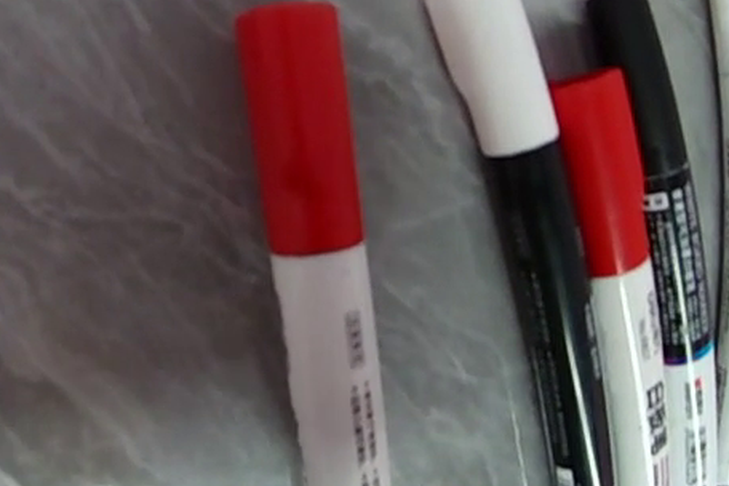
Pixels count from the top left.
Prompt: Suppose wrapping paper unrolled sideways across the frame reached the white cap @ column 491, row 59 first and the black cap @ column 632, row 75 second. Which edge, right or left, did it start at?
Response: left

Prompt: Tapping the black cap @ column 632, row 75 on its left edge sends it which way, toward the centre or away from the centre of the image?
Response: away from the centre

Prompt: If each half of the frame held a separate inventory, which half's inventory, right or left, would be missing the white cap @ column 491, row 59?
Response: left

